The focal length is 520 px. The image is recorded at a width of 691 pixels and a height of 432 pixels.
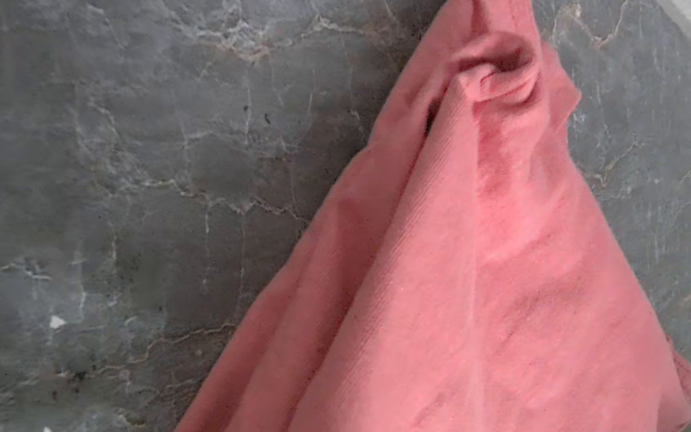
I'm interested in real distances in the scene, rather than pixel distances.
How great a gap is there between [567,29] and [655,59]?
11.8 centimetres

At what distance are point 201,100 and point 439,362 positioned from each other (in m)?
0.097

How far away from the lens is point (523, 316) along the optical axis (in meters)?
0.206

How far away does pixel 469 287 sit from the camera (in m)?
0.164

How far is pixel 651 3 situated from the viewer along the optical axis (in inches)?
14.13

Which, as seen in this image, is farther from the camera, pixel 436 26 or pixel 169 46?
pixel 436 26

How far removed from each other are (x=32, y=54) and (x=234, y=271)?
0.067 metres

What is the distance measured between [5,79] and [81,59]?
0.017 meters

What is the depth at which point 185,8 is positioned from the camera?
5.36 inches

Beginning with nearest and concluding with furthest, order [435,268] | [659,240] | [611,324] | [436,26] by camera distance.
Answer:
[435,268], [436,26], [611,324], [659,240]

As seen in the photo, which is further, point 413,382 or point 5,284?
point 413,382

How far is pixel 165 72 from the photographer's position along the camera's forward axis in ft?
0.430

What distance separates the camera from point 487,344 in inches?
7.58

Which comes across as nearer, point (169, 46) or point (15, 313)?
point (15, 313)

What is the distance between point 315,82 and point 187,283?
71mm

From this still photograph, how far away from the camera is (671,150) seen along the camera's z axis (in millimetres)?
384

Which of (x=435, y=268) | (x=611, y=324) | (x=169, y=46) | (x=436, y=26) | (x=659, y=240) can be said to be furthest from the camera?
(x=659, y=240)

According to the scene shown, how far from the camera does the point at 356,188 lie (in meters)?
0.157

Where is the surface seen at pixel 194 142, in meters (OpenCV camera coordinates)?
(-0.040, -0.017, 0.135)

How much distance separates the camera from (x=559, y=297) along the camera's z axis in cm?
22.0

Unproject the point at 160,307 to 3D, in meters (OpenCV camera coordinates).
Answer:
(-0.047, 0.022, 0.126)

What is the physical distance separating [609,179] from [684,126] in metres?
0.129

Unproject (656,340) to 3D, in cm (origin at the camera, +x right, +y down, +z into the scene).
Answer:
(15.3, 6.0, 27.3)
